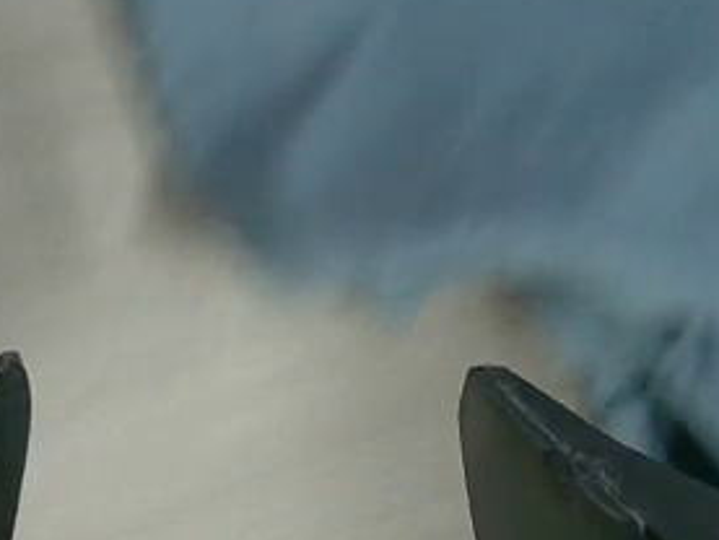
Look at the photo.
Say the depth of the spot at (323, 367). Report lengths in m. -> 0.235 metres
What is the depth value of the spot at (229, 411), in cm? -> 22.4 centimetres
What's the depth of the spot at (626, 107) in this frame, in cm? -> 26.4 centimetres
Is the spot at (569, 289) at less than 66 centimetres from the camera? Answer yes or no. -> yes
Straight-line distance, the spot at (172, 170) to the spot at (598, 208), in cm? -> 11.4 centimetres
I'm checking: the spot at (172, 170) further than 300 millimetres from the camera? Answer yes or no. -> no
